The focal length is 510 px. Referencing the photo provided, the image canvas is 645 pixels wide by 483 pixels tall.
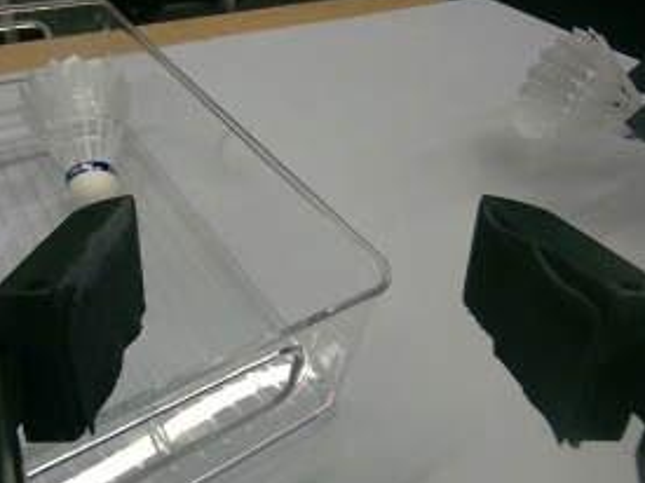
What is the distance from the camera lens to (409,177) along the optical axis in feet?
1.131

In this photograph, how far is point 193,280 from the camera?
24.4 cm

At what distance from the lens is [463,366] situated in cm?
23.6

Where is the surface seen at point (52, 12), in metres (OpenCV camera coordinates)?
(-0.155, -0.131, 0.278)

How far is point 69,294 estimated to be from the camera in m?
0.071

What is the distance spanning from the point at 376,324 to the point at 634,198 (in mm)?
237

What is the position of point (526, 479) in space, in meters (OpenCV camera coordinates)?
(0.078, 0.092, 0.202)

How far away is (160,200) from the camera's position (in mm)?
283

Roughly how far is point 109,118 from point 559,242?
24.2 cm

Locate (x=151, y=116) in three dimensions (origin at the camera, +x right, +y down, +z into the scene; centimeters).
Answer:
(-10.5, -7.7, 30.3)

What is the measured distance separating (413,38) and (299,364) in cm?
46.8

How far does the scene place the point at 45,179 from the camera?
0.280 metres

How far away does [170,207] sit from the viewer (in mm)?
280

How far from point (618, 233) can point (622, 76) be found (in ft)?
0.310

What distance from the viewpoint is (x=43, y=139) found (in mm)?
261

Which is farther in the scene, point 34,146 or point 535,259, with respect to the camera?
point 34,146

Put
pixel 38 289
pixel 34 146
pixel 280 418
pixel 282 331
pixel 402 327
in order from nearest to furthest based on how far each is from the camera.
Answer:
pixel 38 289 < pixel 282 331 < pixel 280 418 < pixel 402 327 < pixel 34 146

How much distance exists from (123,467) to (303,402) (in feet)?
0.226

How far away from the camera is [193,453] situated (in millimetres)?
183

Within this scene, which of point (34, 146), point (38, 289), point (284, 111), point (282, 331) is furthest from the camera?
point (284, 111)

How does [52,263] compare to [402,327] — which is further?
[402,327]

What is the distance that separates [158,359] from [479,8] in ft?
2.029

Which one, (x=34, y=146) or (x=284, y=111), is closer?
(x=34, y=146)
